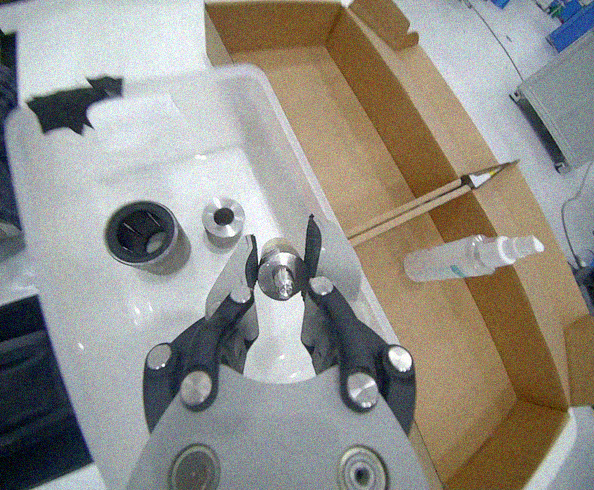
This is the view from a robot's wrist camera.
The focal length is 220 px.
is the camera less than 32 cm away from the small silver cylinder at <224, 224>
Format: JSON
{"result": true}
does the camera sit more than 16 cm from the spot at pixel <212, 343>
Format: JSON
{"result": false}
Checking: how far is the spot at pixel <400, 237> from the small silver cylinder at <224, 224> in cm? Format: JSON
{"result_cm": 23}
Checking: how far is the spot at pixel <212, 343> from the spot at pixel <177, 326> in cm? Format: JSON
{"result_cm": 18}
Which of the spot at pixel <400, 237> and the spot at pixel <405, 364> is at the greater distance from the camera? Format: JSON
{"result": "spot at pixel <400, 237>"}
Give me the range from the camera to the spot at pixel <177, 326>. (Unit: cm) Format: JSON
{"result_cm": 21}
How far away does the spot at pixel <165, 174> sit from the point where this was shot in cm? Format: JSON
{"result_cm": 25}
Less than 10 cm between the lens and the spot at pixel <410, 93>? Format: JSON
{"result": false}
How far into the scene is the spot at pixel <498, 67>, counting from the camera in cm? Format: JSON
{"result_cm": 222}
